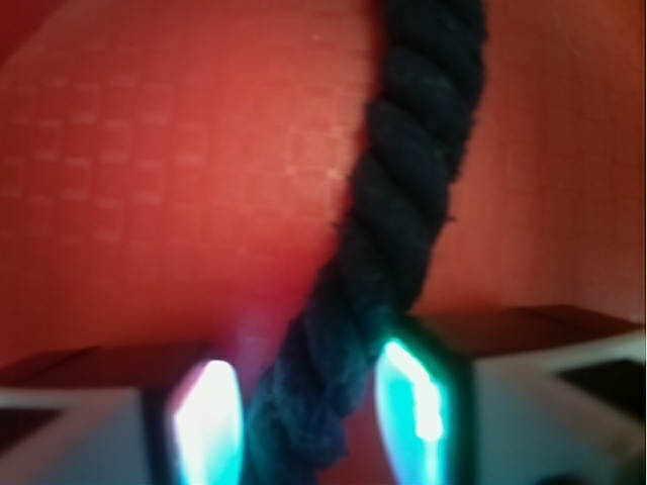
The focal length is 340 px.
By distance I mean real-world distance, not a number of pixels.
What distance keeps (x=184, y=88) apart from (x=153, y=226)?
2.8cm

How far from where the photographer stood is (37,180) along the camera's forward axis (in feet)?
0.218

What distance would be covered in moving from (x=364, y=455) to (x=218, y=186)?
62 mm

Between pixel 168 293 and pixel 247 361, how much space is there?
0.021m

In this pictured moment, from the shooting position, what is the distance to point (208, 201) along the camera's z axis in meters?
0.066

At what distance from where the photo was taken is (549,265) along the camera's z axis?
0.064 metres

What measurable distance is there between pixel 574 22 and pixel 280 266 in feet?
0.262

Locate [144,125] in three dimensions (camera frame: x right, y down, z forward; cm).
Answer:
(-3.3, -2.4, 6.6)

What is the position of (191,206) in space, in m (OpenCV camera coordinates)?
(-0.023, -0.008, 0.066)

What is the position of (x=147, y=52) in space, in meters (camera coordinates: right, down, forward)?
(-0.033, -0.040, 0.065)

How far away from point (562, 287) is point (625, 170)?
0.028 metres

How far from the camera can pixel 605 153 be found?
6.3cm

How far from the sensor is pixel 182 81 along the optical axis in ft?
0.213

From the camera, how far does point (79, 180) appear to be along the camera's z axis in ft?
0.218

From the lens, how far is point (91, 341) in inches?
2.65

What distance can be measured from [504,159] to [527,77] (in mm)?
17

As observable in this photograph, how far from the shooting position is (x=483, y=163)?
0.209 ft

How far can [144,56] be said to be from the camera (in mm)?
65
